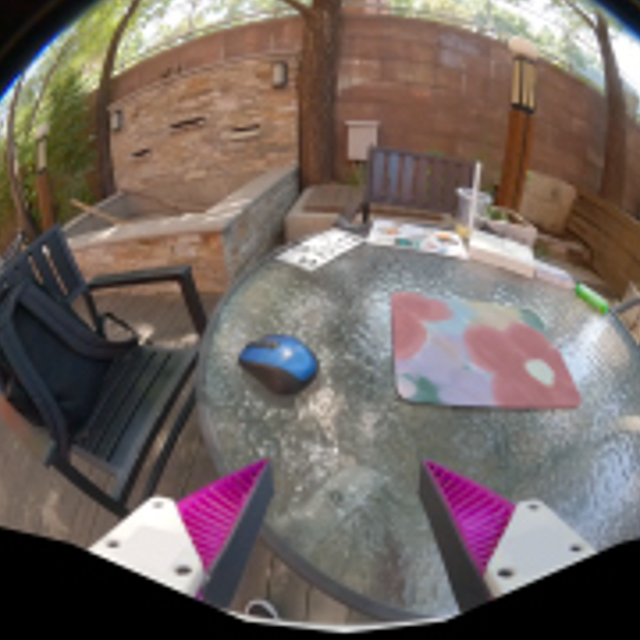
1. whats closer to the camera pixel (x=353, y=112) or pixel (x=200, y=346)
pixel (x=200, y=346)
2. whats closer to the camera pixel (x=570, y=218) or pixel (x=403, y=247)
pixel (x=403, y=247)
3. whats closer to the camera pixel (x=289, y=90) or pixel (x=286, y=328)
pixel (x=286, y=328)
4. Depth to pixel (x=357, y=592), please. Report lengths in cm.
15.9
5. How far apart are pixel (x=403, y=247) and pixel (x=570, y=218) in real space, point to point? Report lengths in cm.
367.7
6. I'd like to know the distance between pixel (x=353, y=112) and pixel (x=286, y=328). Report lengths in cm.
327.3
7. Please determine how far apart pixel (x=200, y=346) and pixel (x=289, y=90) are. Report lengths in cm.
319.5
